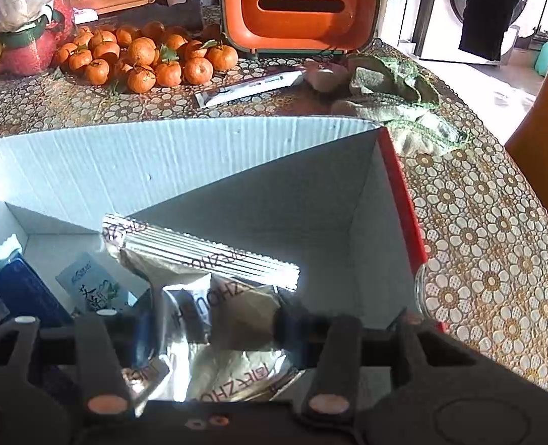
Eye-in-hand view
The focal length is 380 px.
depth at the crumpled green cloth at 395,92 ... 35 cm.
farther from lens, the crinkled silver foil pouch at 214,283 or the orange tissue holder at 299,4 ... The orange tissue holder.
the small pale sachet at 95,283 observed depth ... 22 cm.
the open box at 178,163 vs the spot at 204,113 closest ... The open box at 178,163.
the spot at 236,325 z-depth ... 13 cm.
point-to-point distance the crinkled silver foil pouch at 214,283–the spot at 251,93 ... 31 cm.
